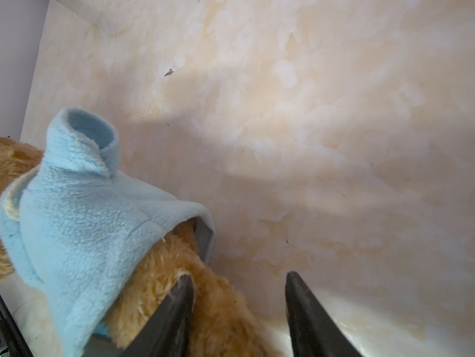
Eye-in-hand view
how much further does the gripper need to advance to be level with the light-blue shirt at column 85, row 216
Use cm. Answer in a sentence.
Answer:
The fingertips would draw even with the light-blue shirt at column 85, row 216 after a forward move of 1.9 centimetres.
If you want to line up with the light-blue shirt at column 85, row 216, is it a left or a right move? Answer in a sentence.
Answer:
The light-blue shirt at column 85, row 216 is positioned to the gripper's left.
